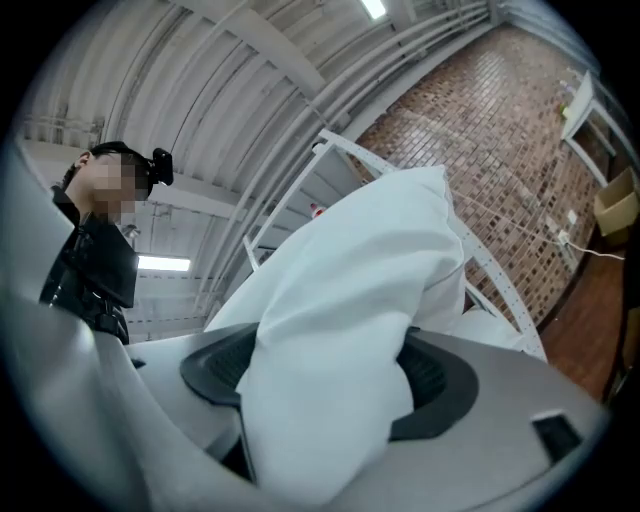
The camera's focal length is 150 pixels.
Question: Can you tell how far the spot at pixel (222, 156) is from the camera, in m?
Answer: Approximately 1.4 m

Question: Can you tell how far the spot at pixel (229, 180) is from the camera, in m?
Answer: Approximately 1.6 m

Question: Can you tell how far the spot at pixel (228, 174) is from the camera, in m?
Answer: Approximately 1.6 m

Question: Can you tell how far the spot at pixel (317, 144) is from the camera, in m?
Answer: Approximately 0.9 m

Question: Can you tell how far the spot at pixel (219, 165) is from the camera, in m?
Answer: Approximately 1.4 m

